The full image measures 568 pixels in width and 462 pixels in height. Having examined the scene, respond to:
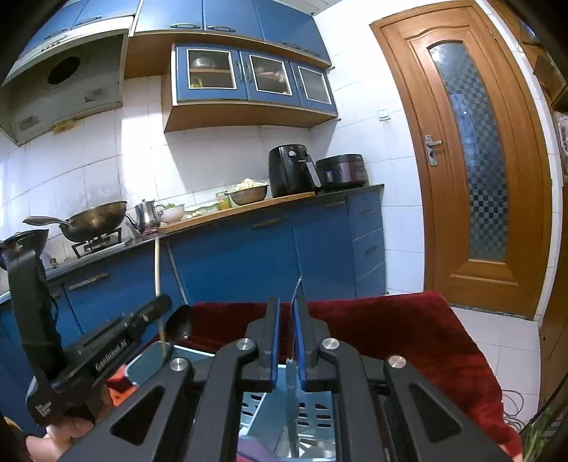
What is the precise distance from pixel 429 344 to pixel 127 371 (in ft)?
1.156

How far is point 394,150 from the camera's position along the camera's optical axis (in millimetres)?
1114

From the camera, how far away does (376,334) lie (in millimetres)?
290

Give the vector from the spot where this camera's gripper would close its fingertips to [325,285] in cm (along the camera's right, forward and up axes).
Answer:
(19.2, 88.3, -14.7)

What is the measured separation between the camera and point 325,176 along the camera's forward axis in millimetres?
1259

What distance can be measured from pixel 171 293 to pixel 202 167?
774 millimetres

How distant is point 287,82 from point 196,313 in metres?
1.266

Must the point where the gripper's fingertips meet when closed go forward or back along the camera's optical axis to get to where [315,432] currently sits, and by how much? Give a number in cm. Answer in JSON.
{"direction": "forward", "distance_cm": 3.1}

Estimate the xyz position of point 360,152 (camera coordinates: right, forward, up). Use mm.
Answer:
(506, 1301, 632)

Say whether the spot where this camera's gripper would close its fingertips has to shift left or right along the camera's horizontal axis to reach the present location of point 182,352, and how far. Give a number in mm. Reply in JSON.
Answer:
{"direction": "left", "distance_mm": 100}

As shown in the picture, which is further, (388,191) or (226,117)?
(388,191)

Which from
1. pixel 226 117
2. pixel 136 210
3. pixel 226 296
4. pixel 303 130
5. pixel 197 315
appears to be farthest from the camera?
pixel 303 130

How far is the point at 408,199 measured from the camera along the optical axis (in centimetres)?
115.0

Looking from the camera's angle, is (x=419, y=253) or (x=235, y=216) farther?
(x=419, y=253)

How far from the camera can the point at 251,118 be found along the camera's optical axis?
3.647 ft

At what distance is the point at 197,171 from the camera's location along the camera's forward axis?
108.0 centimetres

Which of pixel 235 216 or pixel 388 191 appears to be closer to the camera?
pixel 235 216

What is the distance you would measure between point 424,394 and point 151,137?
1.294 m

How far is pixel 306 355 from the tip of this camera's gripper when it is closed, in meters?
0.055

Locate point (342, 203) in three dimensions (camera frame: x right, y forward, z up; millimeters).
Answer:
(286, 1046, 214)

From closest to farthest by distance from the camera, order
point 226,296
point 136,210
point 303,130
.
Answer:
point 226,296 < point 136,210 < point 303,130

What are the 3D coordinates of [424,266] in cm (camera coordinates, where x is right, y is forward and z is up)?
(89.5, 118.2, -12.7)

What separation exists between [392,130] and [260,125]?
852 millimetres

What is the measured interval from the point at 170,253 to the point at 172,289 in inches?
4.38

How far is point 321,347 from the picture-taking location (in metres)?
0.078

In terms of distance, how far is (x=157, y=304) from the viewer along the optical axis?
176 millimetres

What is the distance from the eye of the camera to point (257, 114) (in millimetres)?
1067
